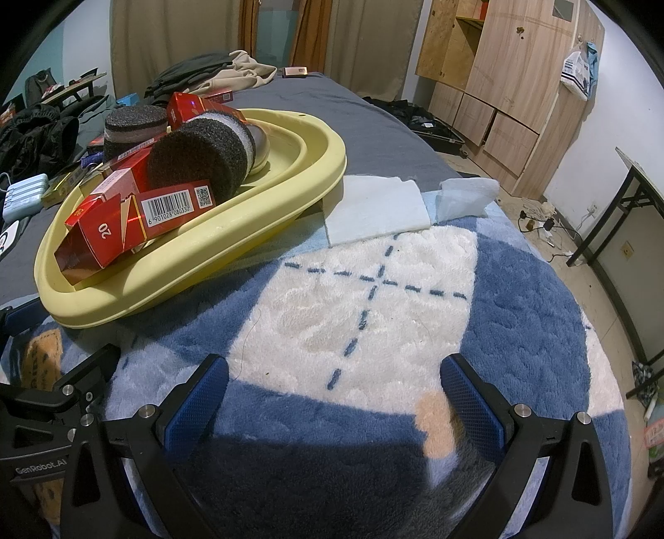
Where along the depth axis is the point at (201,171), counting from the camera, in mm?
139 millimeters.
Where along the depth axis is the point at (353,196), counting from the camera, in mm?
184 millimeters.
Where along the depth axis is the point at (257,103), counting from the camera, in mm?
357 millimeters.
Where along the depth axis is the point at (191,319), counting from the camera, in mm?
119 millimeters.
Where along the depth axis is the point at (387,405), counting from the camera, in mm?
98 millimeters.
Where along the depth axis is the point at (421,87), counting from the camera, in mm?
1608 millimeters.
